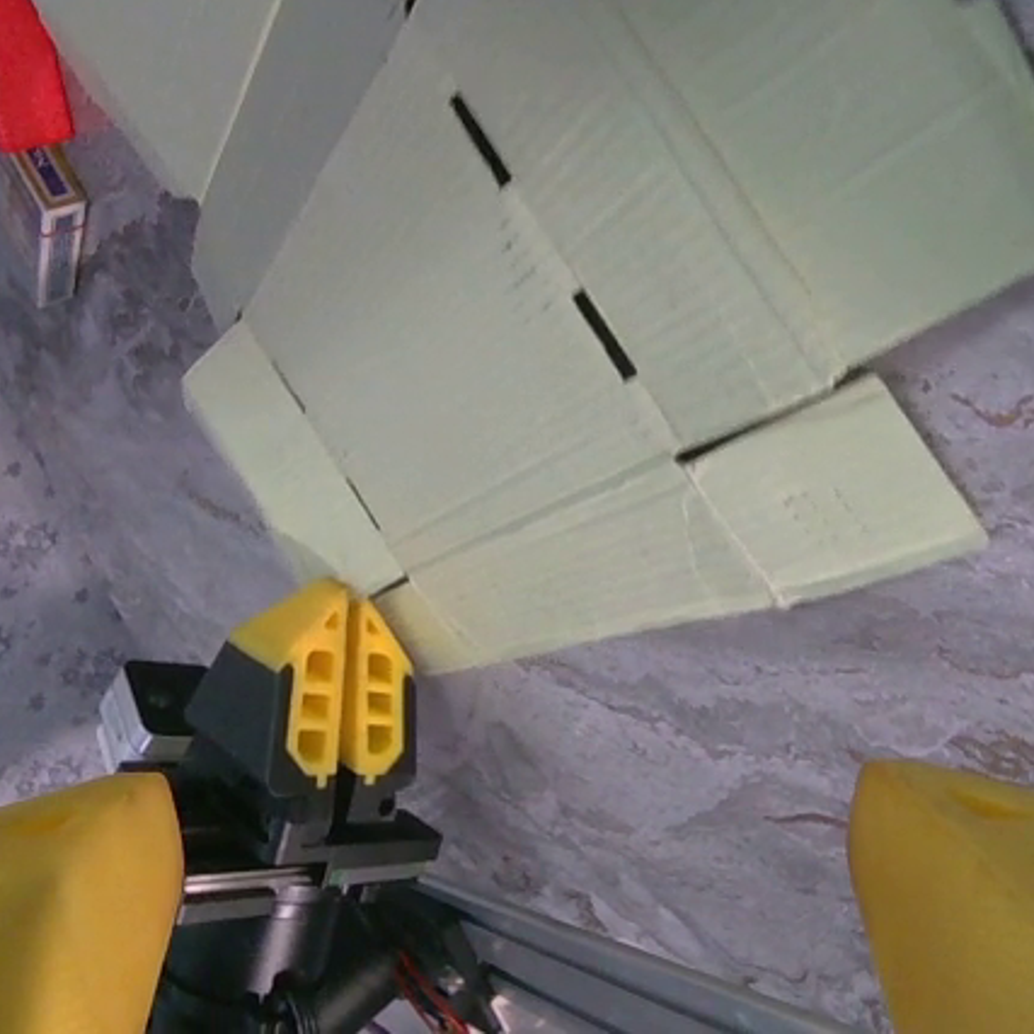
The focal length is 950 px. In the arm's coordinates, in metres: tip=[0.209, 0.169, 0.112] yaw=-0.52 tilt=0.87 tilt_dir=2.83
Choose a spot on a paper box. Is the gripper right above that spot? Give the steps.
Paper box: at (647, 236)
Where the gripper would land: (993, 438)
Offset right in the picture: about -0.059 m
Offset up in the picture: about 0.022 m
Picture right, in the arm's axes = (cos(yaw), sin(yaw)) = (cos(-0.52), sin(-0.52)) = (0.868, -0.497)
Picture up, in the arm's axes = (-sin(yaw), cos(yaw)) = (0.497, 0.868)
Move = offset right * picture right + offset up * picture up = -0.059 * (0.868, -0.497) + 0.022 * (0.497, 0.868) = (-0.040, 0.048) m
Target = tip + move = (0.209, 0.169) + (-0.040, 0.048) = (0.169, 0.217) m
Distance to move = sqrt((-0.040)^2 + 0.048^2) = 0.062 m
Lined up (within 0.02 m)? 0.062 >= 0.02, so no
